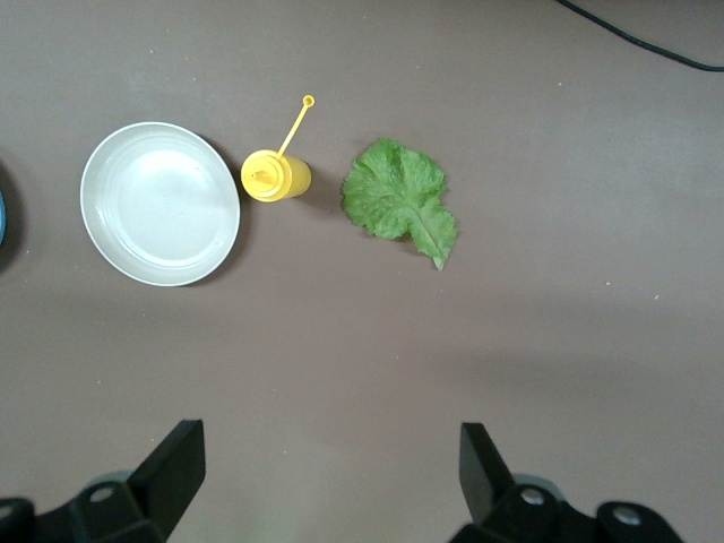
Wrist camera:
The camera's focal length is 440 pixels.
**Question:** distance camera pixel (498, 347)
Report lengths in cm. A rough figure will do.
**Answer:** The distance from the camera to pixel (498, 347) is 57 cm.

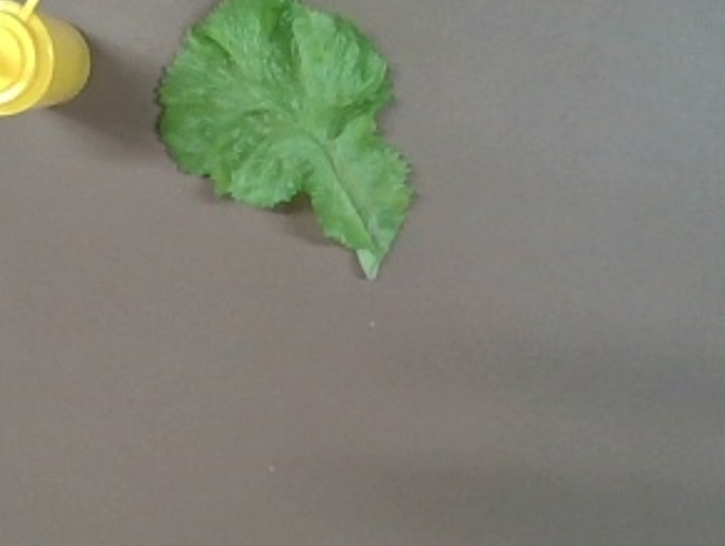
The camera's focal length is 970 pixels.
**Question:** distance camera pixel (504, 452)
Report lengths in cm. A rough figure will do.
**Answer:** The distance from the camera to pixel (504, 452) is 59 cm.

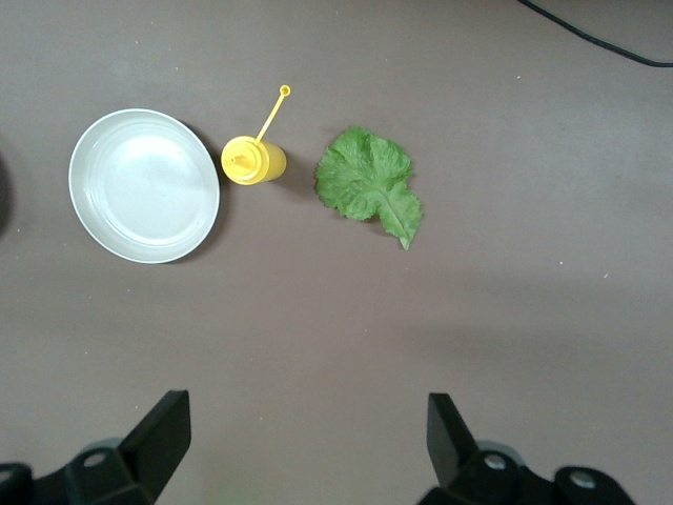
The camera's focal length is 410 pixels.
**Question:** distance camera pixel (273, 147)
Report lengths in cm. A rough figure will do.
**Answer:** The distance from the camera to pixel (273, 147) is 48 cm.

